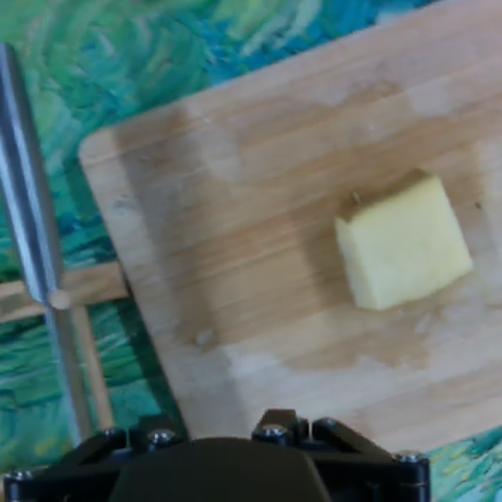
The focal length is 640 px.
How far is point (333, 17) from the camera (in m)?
0.367
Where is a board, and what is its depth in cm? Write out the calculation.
Position in the image: (501, 92)
Endpoints: (358, 34), (500, 423)
Span in the image = √((500 - 358)² + (423 - 34)²) = 414 px
True span ≈ 23.8 cm
Distance from the camera = focal length × true span / span in the image = 640 × 23.8 / 414 = 36.8 cm
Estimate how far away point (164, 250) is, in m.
0.364
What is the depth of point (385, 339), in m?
0.368
